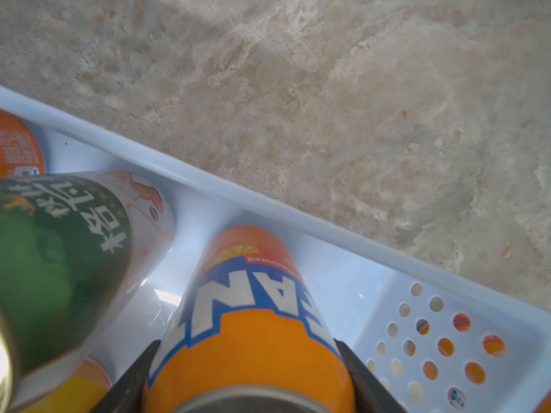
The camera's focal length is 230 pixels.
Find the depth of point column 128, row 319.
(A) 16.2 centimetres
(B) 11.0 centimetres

(A)

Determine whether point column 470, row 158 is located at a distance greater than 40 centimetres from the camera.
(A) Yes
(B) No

(B)

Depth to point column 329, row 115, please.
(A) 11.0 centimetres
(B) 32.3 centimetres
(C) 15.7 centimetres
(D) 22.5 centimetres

(C)

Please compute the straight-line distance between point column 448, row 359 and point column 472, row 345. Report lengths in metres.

0.014 metres

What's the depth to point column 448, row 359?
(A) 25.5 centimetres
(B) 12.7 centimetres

(B)

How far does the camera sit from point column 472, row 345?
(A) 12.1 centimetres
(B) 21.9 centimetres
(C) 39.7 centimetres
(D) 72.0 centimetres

(A)

